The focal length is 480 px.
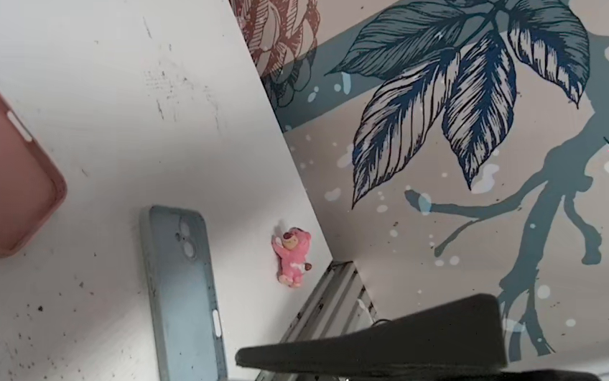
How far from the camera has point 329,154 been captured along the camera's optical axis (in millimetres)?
744

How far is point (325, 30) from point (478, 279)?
38.9 centimetres

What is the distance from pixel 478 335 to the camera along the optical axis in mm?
148

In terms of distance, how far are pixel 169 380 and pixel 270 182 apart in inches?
12.10

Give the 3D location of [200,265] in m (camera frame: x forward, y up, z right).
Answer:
(0.427, -0.064, -0.097)

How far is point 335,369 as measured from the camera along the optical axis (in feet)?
0.506

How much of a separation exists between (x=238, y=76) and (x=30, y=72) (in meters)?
0.319

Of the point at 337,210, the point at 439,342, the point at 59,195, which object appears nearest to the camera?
the point at 439,342

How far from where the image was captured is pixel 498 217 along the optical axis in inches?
27.21

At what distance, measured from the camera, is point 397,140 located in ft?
2.316

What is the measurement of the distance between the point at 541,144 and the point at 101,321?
555 mm

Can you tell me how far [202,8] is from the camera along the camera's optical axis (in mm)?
592

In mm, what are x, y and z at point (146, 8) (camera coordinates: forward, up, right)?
(484, 173, -165)

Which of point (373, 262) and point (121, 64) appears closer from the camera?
point (121, 64)

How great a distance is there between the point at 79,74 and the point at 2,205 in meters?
0.136

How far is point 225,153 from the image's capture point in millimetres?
536

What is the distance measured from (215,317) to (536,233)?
457 mm

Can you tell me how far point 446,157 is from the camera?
27.19 inches

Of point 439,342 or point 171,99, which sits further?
point 171,99

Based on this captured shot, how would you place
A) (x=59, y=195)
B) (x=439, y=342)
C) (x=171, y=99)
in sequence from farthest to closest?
(x=171, y=99) > (x=59, y=195) > (x=439, y=342)

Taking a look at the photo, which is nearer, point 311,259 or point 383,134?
point 311,259

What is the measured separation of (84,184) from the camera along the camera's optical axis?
1.115 feet

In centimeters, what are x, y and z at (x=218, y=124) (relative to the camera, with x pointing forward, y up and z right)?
(54.3, 7.0, -10.0)
